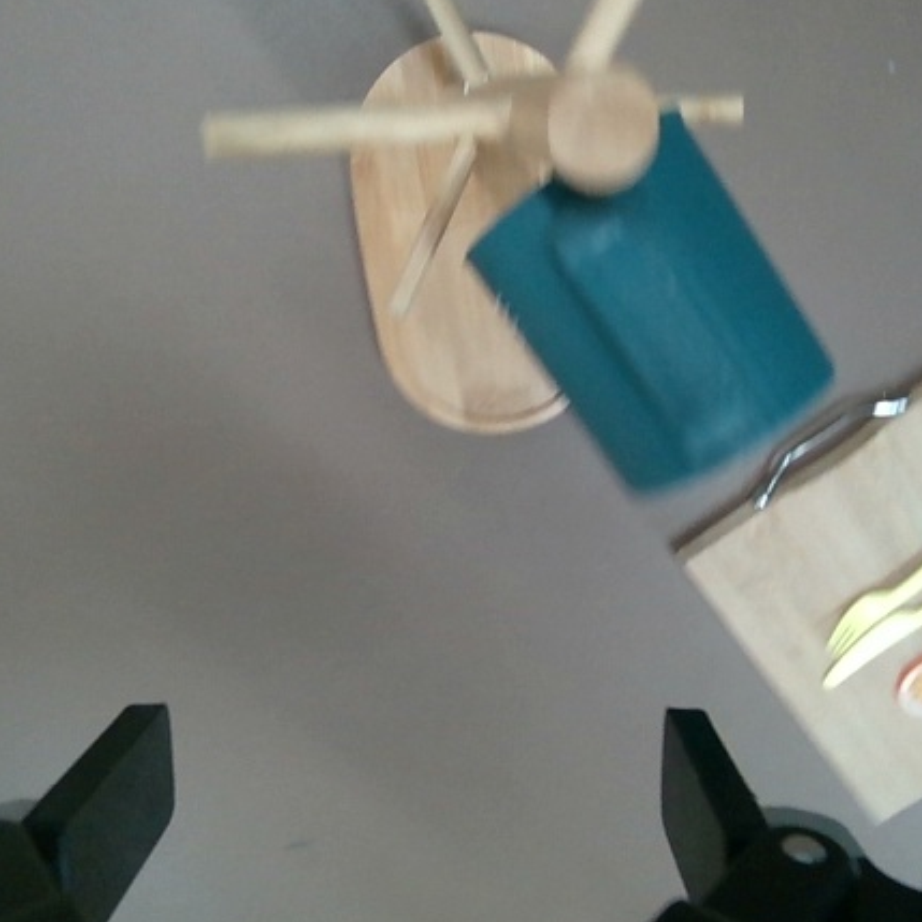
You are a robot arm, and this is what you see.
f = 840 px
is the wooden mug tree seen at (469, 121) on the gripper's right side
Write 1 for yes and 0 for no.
1
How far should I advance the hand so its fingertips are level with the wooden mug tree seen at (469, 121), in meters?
0.067
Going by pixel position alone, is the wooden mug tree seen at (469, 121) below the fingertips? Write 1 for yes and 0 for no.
0
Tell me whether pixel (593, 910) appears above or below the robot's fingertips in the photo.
below
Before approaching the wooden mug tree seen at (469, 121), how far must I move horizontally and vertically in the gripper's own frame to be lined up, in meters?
0.010 to the right / 0.141 up
